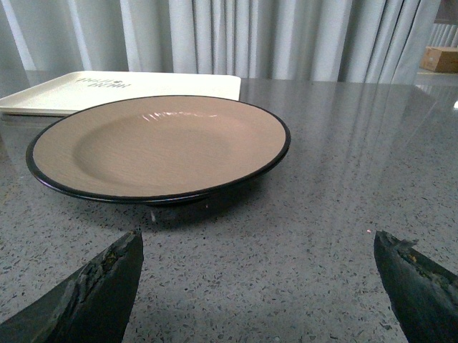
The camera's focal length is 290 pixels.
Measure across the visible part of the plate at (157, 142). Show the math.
Real size ≈ 20.0 cm
Opposite edges: (26, 150), (288, 150)
Apparent size = 288 - 26 = 262 px
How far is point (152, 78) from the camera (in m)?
0.634
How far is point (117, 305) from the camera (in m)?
0.082
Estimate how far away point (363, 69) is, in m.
0.665
